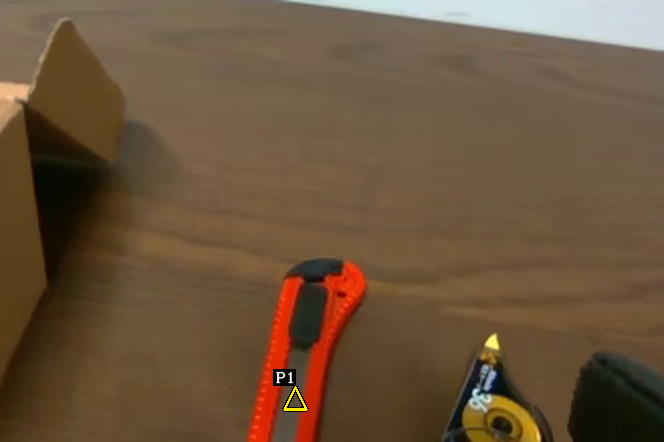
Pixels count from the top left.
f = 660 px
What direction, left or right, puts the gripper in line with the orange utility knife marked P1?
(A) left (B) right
B
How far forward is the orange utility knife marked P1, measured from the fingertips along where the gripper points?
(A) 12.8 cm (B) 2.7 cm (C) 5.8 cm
A
